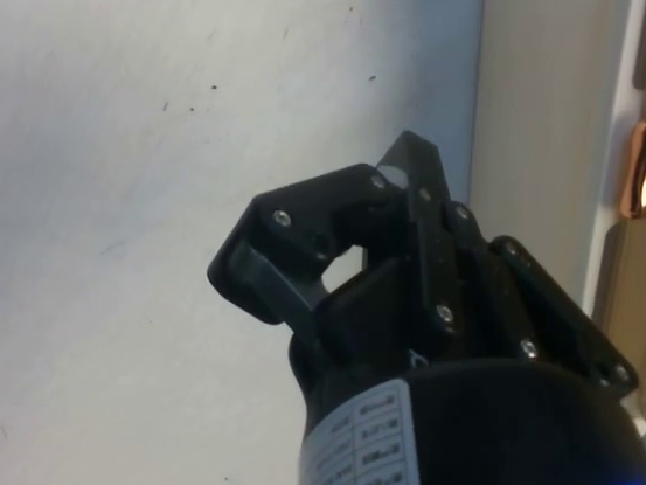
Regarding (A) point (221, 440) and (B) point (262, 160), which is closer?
(B) point (262, 160)

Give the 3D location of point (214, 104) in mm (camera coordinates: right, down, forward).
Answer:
(-57, -72, 376)

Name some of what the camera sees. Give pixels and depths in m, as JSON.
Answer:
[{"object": "box", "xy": [546, 139], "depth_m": 0.359}]

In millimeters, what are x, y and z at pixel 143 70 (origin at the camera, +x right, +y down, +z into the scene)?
(-89, -85, 356)

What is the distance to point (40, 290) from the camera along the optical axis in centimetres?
38.1

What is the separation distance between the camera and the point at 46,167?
35.7cm

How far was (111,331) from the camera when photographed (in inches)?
15.95

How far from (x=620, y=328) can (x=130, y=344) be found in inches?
10.44

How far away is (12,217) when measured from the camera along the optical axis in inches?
14.20

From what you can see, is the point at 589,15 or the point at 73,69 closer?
the point at 589,15

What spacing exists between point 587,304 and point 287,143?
17.8 cm

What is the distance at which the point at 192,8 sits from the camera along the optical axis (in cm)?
35.4

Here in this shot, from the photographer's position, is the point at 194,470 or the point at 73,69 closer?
the point at 73,69

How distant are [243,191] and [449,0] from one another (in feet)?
0.507

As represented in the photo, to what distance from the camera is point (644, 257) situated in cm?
32.2

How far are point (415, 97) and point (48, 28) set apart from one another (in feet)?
0.654

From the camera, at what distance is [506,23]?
386mm

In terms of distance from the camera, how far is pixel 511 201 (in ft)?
1.328
